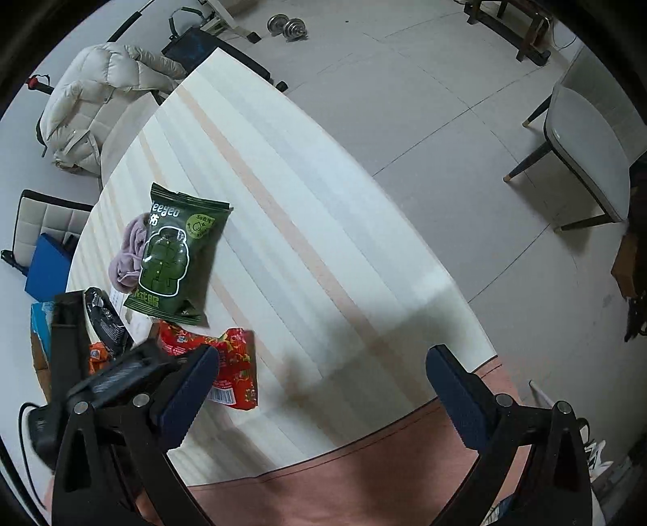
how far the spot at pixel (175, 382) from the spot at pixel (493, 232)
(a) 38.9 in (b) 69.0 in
a
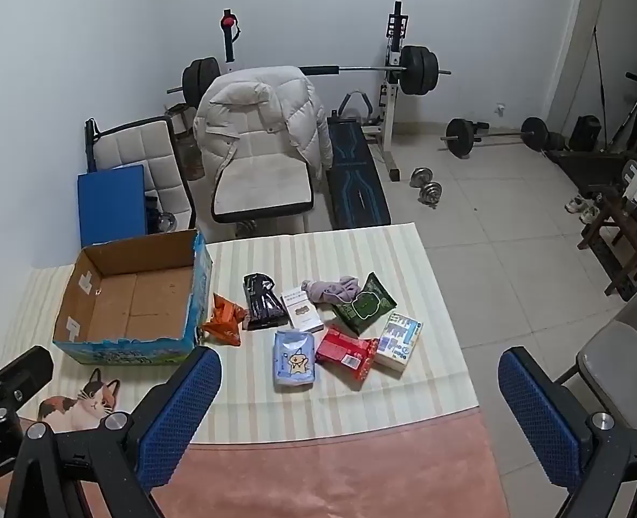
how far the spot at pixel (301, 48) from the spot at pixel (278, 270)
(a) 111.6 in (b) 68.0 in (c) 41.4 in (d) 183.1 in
b
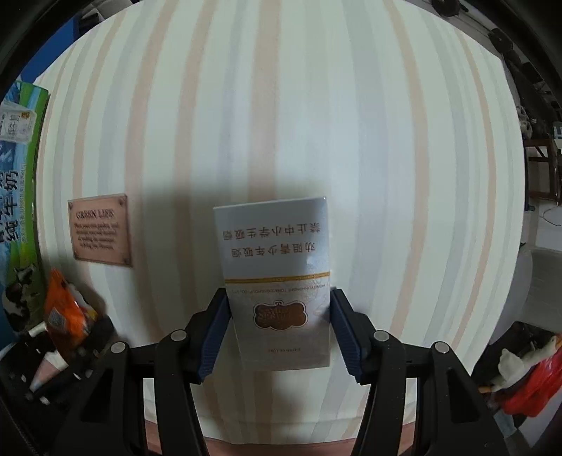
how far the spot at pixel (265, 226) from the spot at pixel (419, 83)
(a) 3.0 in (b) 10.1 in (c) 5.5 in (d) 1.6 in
c
